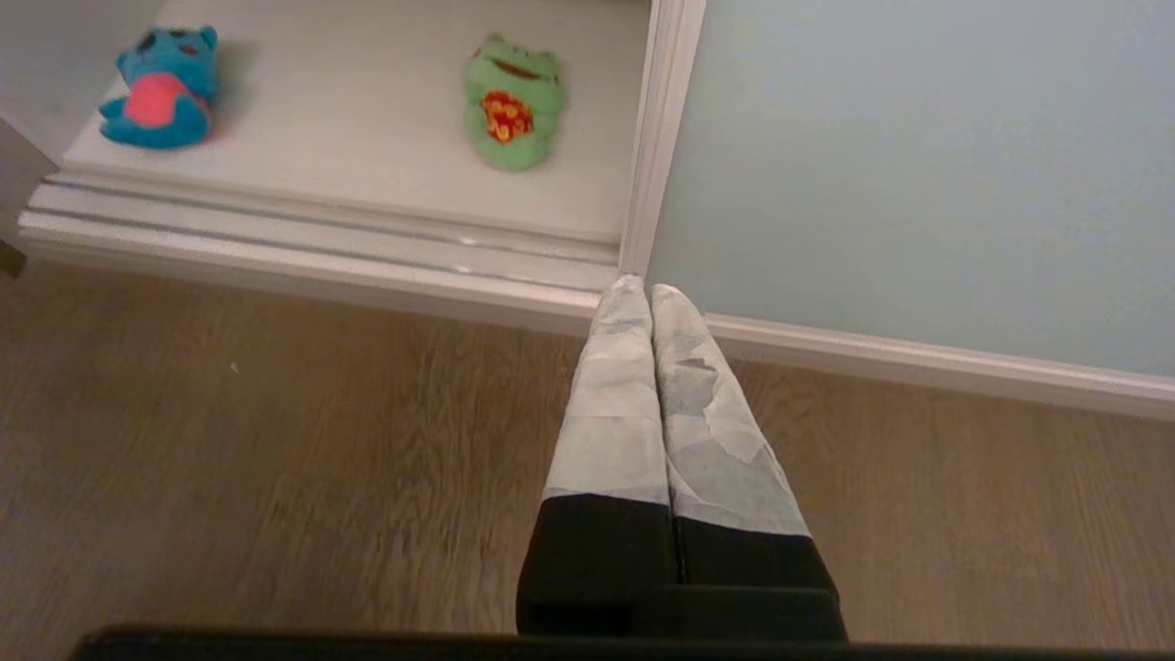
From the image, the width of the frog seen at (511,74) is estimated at 11.6 cm.
